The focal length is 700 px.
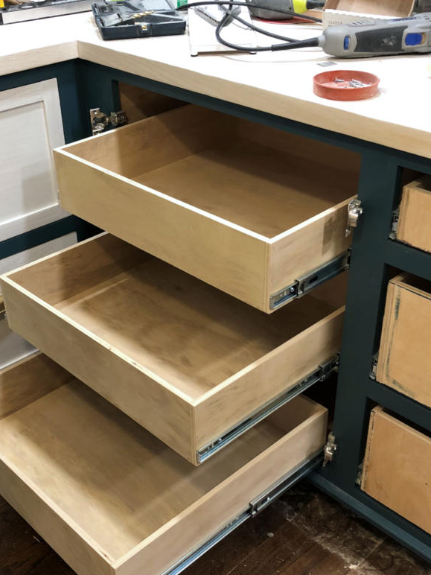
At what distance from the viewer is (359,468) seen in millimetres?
1282

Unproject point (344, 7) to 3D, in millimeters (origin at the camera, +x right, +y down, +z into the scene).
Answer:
(246, -535, 1386)

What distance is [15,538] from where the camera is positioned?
134 centimetres

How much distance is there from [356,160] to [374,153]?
0.44m

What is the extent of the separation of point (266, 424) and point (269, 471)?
215 millimetres

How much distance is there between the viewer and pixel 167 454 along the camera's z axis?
4.42 ft

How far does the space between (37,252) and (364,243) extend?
0.74 m

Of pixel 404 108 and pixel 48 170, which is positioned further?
pixel 48 170

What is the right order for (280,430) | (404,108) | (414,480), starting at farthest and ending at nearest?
(280,430) > (414,480) > (404,108)

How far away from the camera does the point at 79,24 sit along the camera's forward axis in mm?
1512

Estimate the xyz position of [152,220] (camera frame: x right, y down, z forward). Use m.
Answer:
(-0.11, -0.11, 1.18)

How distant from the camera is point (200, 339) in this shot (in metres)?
1.36

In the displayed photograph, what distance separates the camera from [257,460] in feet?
3.81

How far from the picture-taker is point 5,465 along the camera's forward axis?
1.18 meters

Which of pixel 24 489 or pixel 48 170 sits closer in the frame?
pixel 24 489

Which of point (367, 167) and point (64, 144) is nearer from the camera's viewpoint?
point (367, 167)

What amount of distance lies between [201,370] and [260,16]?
28.0 inches

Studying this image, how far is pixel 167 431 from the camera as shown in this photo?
1098 mm

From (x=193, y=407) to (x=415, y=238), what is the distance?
1.30 ft

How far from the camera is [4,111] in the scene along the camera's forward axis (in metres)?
1.34

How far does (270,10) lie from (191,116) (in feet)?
0.87

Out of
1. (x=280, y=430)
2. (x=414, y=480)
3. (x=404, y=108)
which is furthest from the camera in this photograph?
(x=280, y=430)

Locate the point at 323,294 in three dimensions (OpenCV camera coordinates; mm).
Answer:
(238, 16, 1568)
